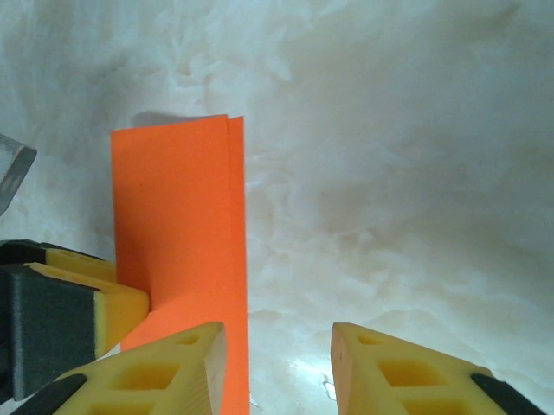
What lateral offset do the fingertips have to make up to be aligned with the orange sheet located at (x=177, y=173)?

left: 5.6cm

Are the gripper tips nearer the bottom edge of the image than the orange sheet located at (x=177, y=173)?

yes

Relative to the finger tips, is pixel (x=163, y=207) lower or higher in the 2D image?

higher

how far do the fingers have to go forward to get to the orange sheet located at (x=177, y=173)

11.3cm

